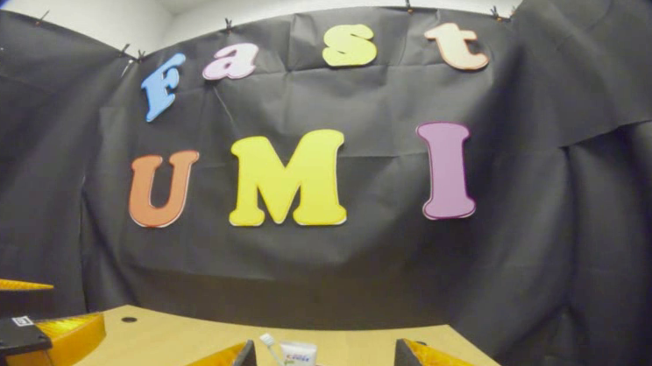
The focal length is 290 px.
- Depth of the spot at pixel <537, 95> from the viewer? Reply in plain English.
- Relative to the camera, the spot at pixel <537, 95> sits at a depth of 74.1 cm.
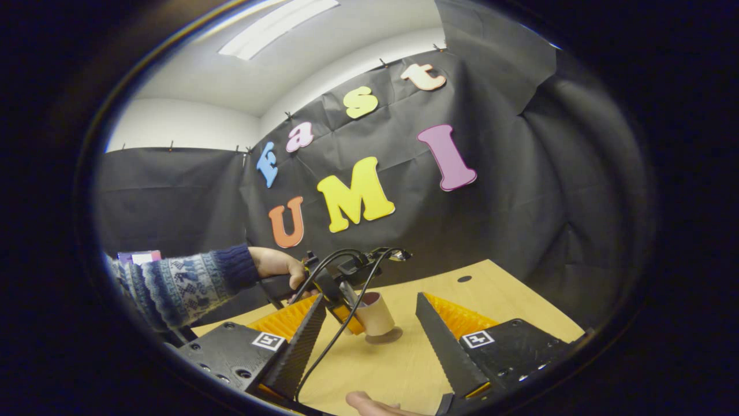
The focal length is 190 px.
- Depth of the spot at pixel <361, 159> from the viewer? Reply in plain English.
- Relative to the camera, the spot at pixel <361, 159> sits at a depth of 86.4 cm.
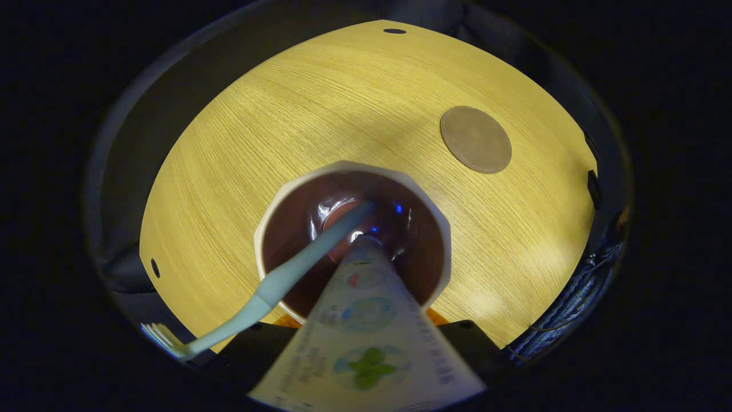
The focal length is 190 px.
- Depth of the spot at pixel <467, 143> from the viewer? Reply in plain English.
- Relative to the camera, the spot at pixel <467, 143> sits at a depth of 15.8 cm.
